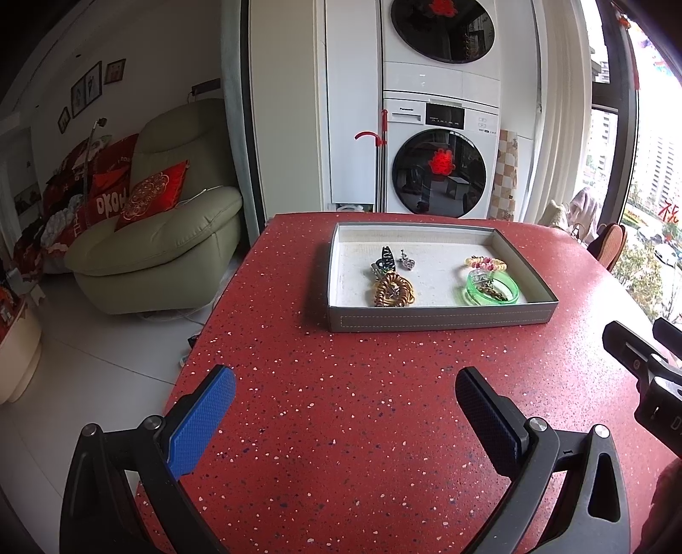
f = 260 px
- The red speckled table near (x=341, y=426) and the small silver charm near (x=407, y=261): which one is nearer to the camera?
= red speckled table
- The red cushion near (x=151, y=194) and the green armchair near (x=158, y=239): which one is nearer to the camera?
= green armchair
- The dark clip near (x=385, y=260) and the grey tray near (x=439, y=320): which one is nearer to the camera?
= grey tray
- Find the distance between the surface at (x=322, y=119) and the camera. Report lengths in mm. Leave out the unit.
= 1030
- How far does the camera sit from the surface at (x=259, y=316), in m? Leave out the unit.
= 0.310
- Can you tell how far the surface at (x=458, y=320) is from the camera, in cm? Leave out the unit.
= 26.7
